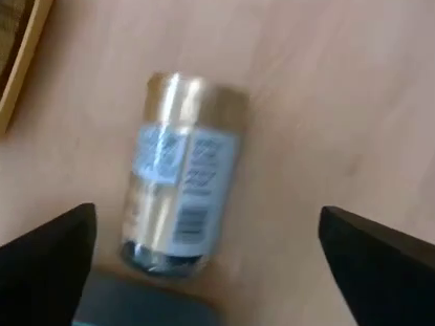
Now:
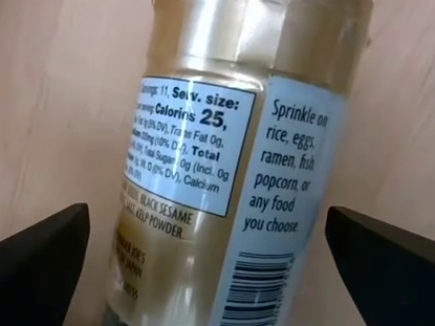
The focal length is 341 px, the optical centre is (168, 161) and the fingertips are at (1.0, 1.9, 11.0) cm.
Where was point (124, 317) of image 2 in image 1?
[130, 237]
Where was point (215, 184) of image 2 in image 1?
[170, 174]
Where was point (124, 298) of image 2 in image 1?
[131, 229]
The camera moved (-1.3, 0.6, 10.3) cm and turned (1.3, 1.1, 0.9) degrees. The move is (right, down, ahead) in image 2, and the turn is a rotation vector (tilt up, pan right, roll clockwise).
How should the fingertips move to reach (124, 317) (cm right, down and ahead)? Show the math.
Match in image 1: (130, 237)
Lens distortion: small
Corrected for the turn = (130, 237) rotated by (-1.3, -1.1, -0.9) degrees = (124, 246)
Parallax in y = 246 - 317 = -71 px
Pixels from centre = 246 - 161 = 85 px
Depth = (focal length × move down - pixels from centre × move ahead) / parallax = (341 × 0.6 - 85 × 10.3) / (-71) = (204.6 - 875.5) / (-71) = -670.9 / (-71) = 9.4 cm
Right of the camera = (x - centre x) × depth / focal length = (124 - 168) × 9.4 / 341 = -1.2 cm
Down from the camera = (y - centre y) × depth / focal length = (317 - 161) × 9.4 / 341 = 4.3 cm
From the fingertips = (right, down, depth) - fingertips = (-1.2, 4.3, 9.4) - (1.0, 1.9, 11.0) = (-2.2, 2.4, -1.6) cm
Between the fingers? maybe
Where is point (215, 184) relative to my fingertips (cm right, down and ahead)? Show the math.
Match in image 1: (170, 174)
Lens distortion: small
Corrected for the turn = (170, 174) rotated by (-1.3, -1.1, -0.9) degrees = (164, 182)
Parallax in x = 164 - 215 = -51 px
Pixels from centre = 164 - 168 = -4 px
Depth = (focal length × move right - pixels from centre × move ahead) / parallax = (341 × (-1.3) - (-4) × 10.3) / (-51) = (-443.3 - (-41.2)) / (-51) = -402.1 / (-51) = 7.9 cm
Right of the camera = (x - centre x) × depth / focal length = (215 - 168) × 7.9 / 341 = 1.1 cm
Down from the camera = (y - centre y) × depth / focal length = (184 - 161) × 7.9 / 341 = 0.5 cm
From the fingertips = (right, down, depth) - fingertips = (1.1, 0.5, 7.9) - (1.0, 1.9, 11.0) = (0.1, -1.4, -3.1) cm
Between the fingers? no
